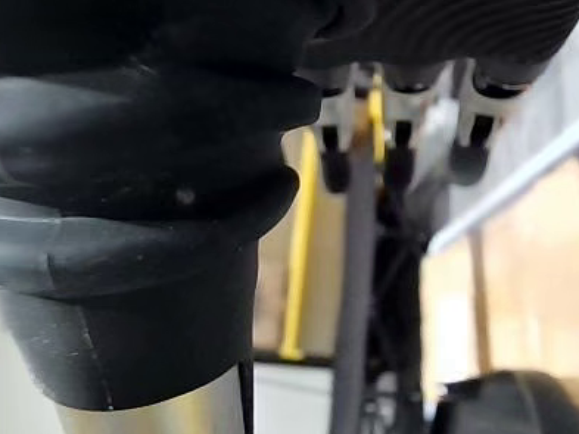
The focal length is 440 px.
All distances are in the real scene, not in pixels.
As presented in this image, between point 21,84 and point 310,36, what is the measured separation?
0.035m

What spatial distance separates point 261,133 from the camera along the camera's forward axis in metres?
0.061

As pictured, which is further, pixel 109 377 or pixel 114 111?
pixel 109 377

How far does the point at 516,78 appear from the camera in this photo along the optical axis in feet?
0.338

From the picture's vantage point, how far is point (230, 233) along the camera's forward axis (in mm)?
64

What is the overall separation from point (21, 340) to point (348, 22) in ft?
0.216

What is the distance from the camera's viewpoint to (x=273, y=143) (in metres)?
0.067

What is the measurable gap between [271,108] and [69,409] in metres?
0.056

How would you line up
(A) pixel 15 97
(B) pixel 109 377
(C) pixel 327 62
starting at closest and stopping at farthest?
1. (A) pixel 15 97
2. (B) pixel 109 377
3. (C) pixel 327 62

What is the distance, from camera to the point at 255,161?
2.52 inches

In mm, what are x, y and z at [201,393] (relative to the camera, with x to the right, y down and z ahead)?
(-15, 31, 78)

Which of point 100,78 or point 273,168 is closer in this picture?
point 100,78

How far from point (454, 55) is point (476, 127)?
0.052m

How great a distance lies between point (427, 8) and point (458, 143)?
80 millimetres

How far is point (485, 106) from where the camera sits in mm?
124

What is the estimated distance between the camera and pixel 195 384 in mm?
77

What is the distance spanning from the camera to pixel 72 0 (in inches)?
1.73

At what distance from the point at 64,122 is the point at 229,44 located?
0.064 ft

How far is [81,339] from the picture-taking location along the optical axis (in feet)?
0.214

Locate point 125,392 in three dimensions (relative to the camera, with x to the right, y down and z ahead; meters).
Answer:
(-0.025, 0.027, 0.071)

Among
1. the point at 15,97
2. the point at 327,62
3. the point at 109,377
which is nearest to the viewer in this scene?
the point at 15,97

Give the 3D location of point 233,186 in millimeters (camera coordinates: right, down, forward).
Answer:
(-7, -4, 63)

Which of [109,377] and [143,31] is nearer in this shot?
[143,31]
